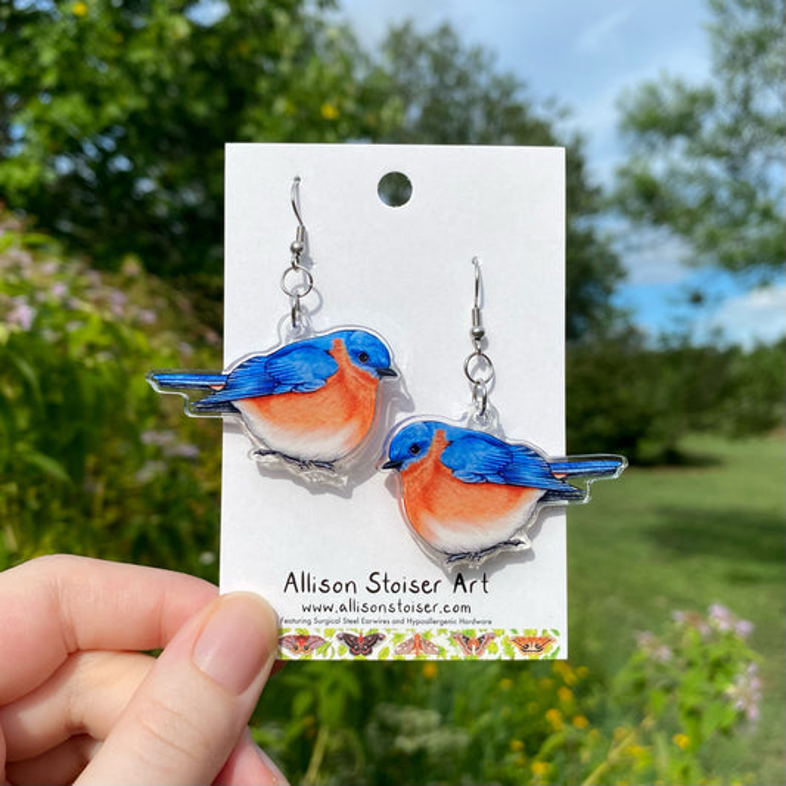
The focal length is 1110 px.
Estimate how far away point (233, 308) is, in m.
0.19
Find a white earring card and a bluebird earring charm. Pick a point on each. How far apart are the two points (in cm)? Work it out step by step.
White earring card: pixel (425, 331), depth ≈ 19.3 cm
Bluebird earring charm: pixel (480, 472), depth ≈ 18.7 cm
Difference across the image ≈ 2.6 cm
Depth difference = 19.3 - 18.7 = 0.6 cm
Total distance = sqrt(difference across the image^2 + depth difference^2) = sqrt(2.6^2 + 0.6^2) = 2.7 cm
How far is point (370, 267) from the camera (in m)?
0.19
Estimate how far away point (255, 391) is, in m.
0.19
